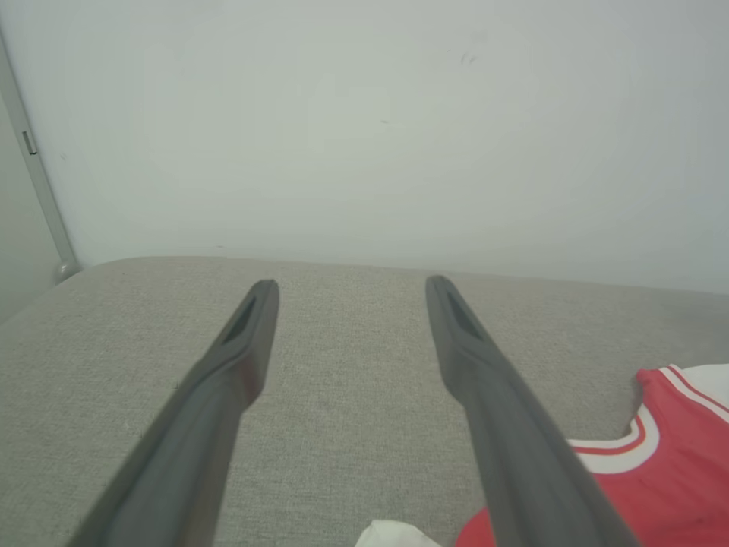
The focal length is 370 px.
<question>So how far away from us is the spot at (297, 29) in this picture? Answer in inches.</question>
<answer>Roughly 19.0 in from the viewpoint.</answer>
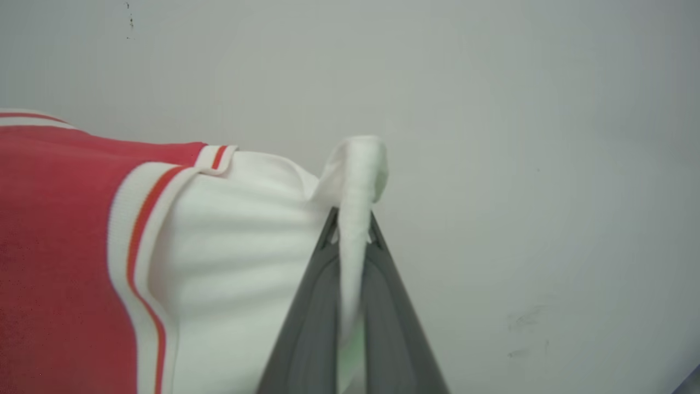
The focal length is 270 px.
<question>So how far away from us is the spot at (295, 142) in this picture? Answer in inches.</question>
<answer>Roughly 14.2 in from the viewpoint.</answer>
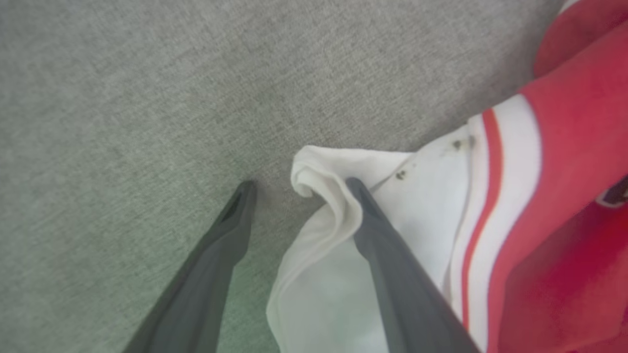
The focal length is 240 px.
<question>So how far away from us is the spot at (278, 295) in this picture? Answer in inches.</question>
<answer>Roughly 3.8 in from the viewpoint.</answer>
